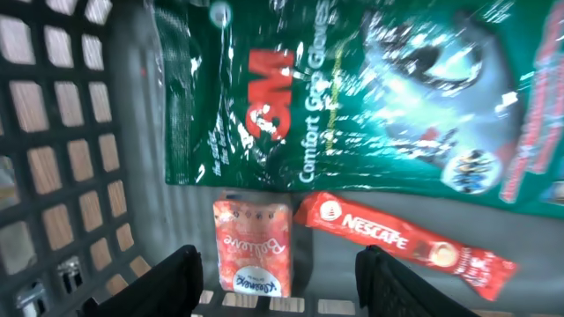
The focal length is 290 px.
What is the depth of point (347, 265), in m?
0.221
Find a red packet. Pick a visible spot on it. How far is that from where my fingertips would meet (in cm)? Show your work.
Where the fingertips would meet: pixel (279, 260), depth ≈ 9.5 cm
Red packet: pixel (330, 214), depth ≈ 20.5 cm
Forward = object depth - fingertip depth = 20.5 - 9.5 = 11.0 cm
Right of the fingertips ≈ 3.5 cm
Down from the fingertips ≈ 0.6 cm
Distance = √(forward² + right² + down²) = √(11.0² + 3.5² + 0.6²) = 11.6 cm
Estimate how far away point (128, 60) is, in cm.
20.2
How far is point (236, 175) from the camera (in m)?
0.203
